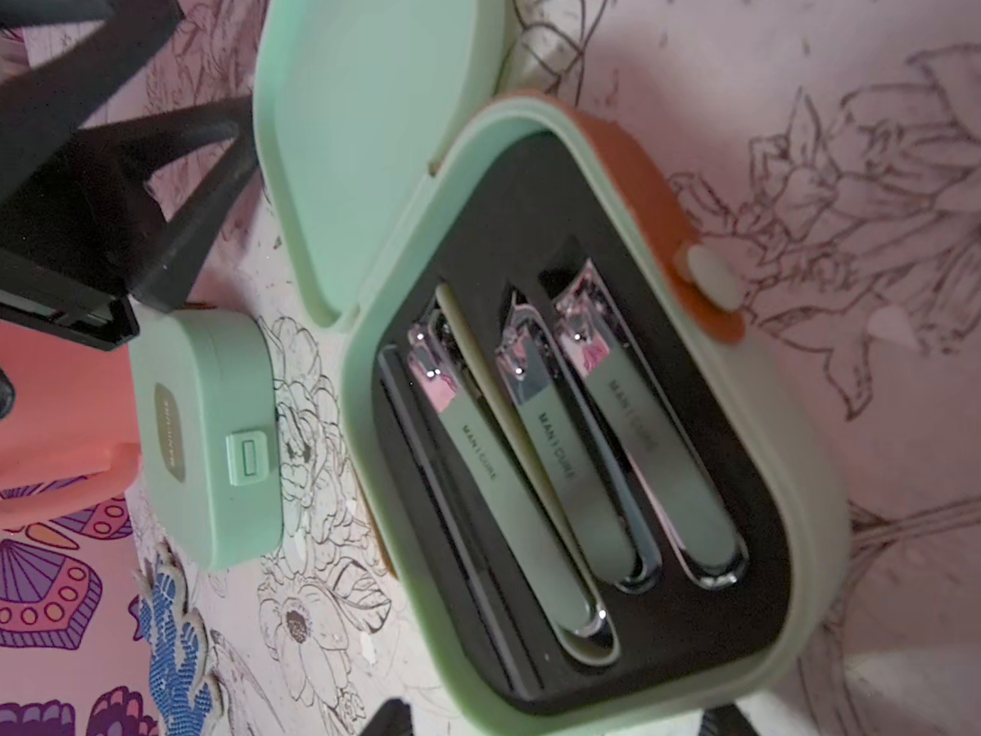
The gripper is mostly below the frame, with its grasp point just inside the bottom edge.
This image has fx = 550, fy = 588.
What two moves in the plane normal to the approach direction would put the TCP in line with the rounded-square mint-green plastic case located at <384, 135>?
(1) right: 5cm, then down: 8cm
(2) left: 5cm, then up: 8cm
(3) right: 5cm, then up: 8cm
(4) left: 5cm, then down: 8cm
2
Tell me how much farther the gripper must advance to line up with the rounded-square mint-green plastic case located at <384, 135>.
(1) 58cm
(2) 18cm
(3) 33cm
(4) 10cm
4
